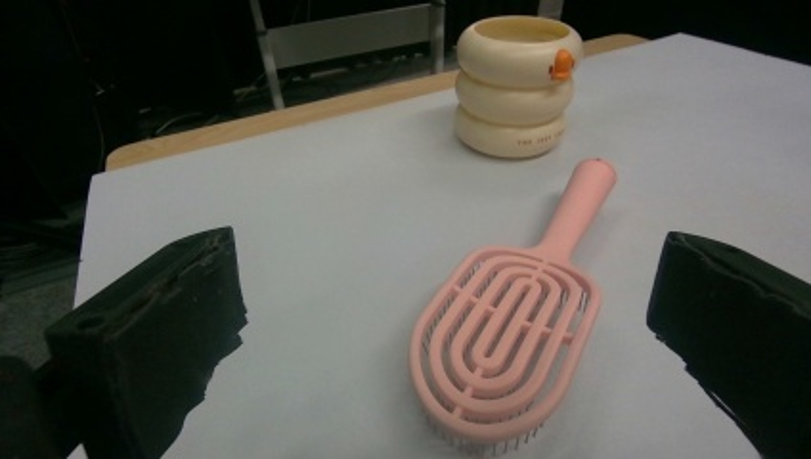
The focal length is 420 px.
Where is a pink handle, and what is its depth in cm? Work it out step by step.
Pixel: (591, 180)
Opposite edges: (561, 201), (592, 219)
Size in the image = √((592 − 561)² + (219 − 201)²) = 36 px
Real size ≈ 2.3 cm
Depth = focal length × real size / size in the image = 420 × 2.3 / 36 = 26.8 cm
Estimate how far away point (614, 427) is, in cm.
19.4
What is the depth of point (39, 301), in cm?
107.8
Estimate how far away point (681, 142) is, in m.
0.390
